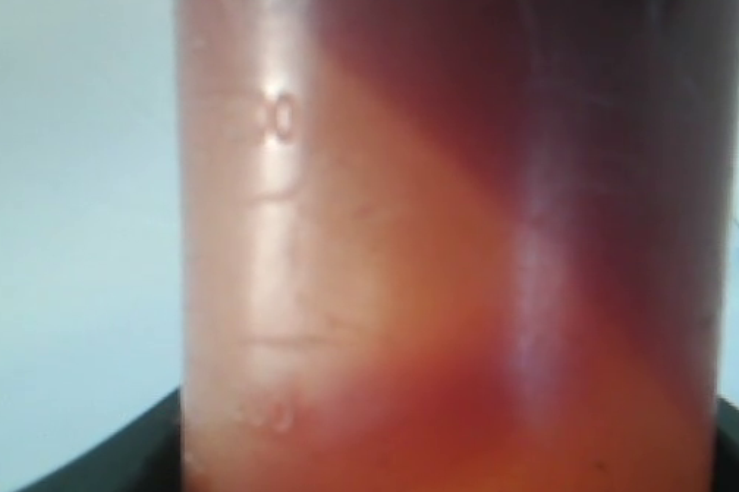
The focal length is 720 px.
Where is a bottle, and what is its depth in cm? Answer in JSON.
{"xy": [450, 300], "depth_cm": 7.5}
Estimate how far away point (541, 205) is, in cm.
7.4
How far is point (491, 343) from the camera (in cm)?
7.5
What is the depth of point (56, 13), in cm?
37.6
